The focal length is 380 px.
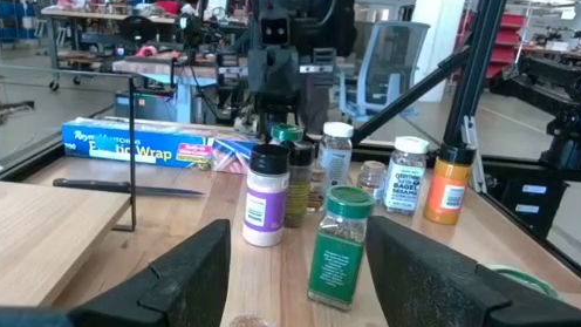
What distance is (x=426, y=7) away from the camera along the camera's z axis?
408.8 cm

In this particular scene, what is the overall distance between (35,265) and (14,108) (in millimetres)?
4017

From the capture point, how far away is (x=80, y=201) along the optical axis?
391 mm

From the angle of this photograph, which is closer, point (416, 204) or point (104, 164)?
point (416, 204)

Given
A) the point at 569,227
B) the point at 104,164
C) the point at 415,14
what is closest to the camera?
the point at 104,164

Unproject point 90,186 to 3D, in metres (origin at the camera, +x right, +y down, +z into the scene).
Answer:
(-0.283, 0.033, 0.515)

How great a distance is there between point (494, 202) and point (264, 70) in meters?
0.43

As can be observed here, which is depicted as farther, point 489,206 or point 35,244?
point 489,206

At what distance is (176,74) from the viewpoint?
2.03m

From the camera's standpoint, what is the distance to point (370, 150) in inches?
31.13

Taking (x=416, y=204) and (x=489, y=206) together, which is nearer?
(x=416, y=204)

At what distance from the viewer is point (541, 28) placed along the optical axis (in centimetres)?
413.6

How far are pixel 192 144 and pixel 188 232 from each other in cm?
21.7

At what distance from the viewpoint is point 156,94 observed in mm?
2334

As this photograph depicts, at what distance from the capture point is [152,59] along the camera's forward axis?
207.0cm

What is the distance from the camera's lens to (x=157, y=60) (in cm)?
205.0

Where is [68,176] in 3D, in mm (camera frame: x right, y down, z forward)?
(-337, 19, 549)

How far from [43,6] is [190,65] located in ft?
10.28

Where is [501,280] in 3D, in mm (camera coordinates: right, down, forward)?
(37, 21, 70)

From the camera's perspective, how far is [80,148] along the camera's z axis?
625 mm

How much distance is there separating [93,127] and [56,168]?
0.09 meters

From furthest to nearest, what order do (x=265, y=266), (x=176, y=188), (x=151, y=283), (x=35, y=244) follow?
1. (x=176, y=188)
2. (x=265, y=266)
3. (x=35, y=244)
4. (x=151, y=283)

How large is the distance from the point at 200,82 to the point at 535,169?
5.433ft
